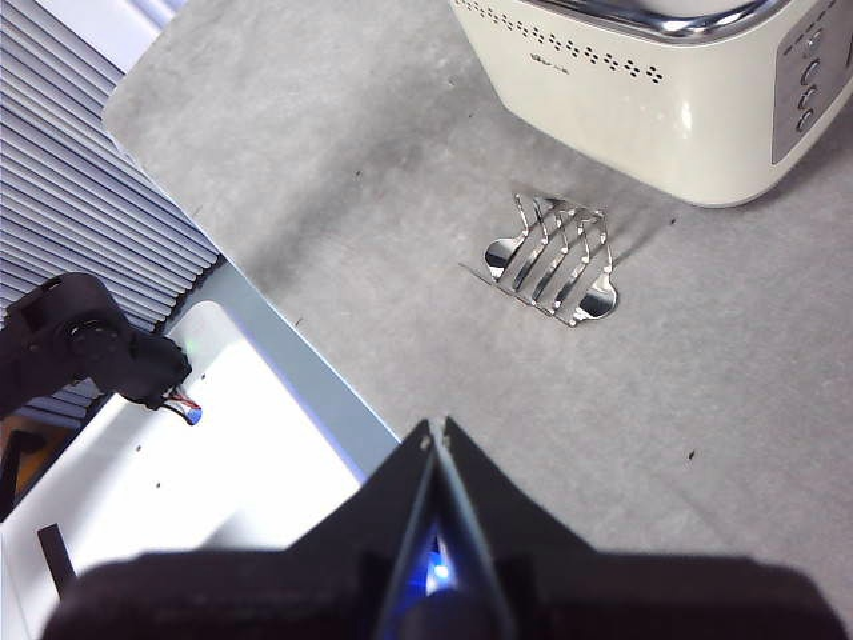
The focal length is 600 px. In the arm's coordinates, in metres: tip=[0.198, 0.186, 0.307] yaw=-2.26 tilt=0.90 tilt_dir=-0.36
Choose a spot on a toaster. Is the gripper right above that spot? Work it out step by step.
Toaster: at (700, 99)
Going straight down, the gripper lands at: (618, 567)
Error right in the picture ≈ 0.085 m
Error up in the picture ≈ 0.210 m
Picture right, in the arm's axes = (cos(yaw), sin(yaw)) = (cos(-2.26), sin(-2.26)) = (-0.636, -0.772)
Picture up, in the arm's axes = (-sin(yaw), cos(yaw)) = (0.772, -0.636)
Move = error right × picture right + error up × picture up = 0.085 × (-0.636, -0.772) + 0.210 × (0.772, -0.636) = (0.108, -0.199) m
New position = tip + move = (0.198, 0.186) + (0.108, -0.199) = (0.306, -0.013) m
Distance to move = √(0.108² + (-0.199)²) = 0.226 m
Lined up (within 0.02 m)? 0.226 ≥ 0.02, so no
